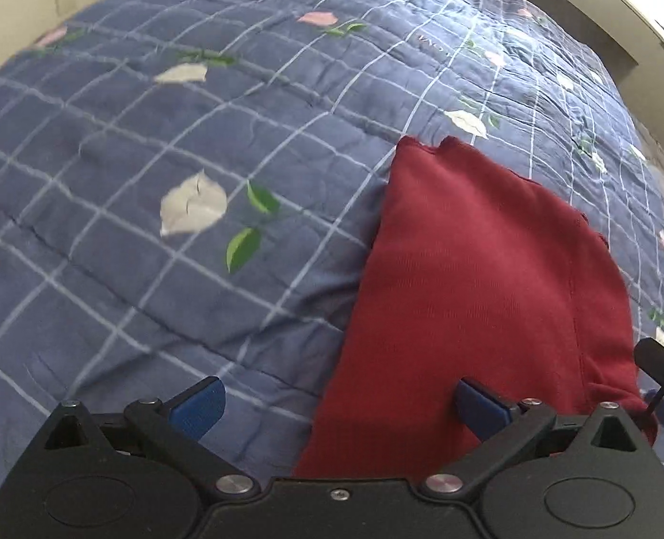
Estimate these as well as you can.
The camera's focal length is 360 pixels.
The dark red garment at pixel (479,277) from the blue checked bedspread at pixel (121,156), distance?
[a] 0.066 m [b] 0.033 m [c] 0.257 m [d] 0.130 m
[c]

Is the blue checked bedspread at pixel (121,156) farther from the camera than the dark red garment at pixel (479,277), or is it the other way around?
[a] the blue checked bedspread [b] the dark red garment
[a]

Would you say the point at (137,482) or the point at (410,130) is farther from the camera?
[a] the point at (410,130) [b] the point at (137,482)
[a]

